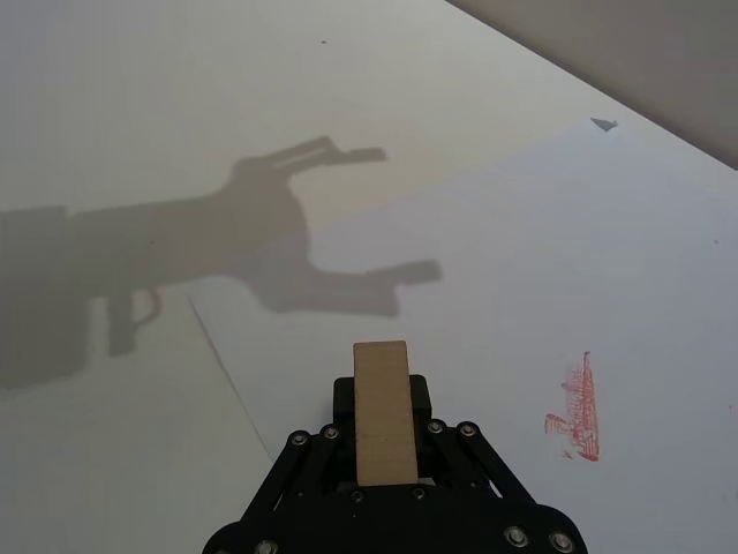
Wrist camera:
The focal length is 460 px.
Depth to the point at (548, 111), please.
276 millimeters

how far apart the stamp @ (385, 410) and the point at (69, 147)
218 millimeters

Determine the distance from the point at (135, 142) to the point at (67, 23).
114 millimeters

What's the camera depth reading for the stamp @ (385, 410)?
141 millimeters

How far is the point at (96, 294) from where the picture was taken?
200 millimeters

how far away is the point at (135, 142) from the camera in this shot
239 millimeters

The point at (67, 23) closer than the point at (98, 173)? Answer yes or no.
no

